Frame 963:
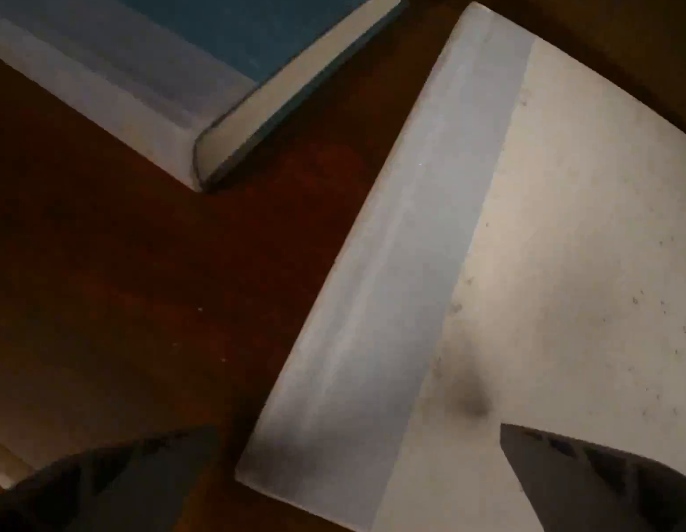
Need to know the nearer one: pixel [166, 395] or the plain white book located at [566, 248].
Of the plain white book located at [566, 248] and pixel [166, 395], the one nearer the lens is pixel [166, 395].
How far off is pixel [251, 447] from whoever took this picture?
The picture puts pixel [251, 447] at a depth of 12.4 centimetres.
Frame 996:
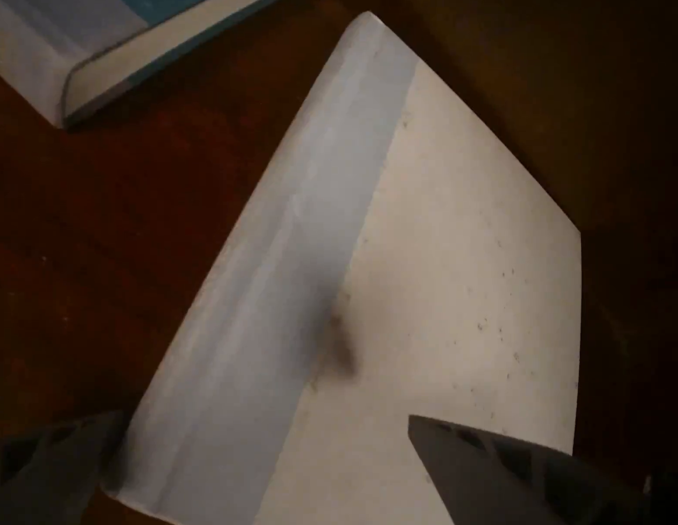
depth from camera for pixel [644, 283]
Along the camera's viewing axis, pixel [644, 283] is 29.6 centimetres out.
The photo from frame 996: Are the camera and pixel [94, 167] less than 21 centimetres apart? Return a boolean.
true
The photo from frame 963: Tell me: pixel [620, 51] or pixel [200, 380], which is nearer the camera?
Checking pixel [620, 51] against pixel [200, 380], the one with less depth is pixel [200, 380].
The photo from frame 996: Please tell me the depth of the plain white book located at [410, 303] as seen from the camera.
The distance from the camera to the plain white book located at [410, 303] comes out to 15.8 centimetres.
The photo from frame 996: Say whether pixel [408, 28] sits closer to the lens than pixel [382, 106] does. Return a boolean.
false
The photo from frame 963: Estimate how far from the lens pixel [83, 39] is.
Measured from the camera, pixel [83, 39] is 14.0 centimetres away.
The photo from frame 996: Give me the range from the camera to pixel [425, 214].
From where the picture was taken, pixel [425, 214] is about 18.0 centimetres away.
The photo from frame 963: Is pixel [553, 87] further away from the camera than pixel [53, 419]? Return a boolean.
true
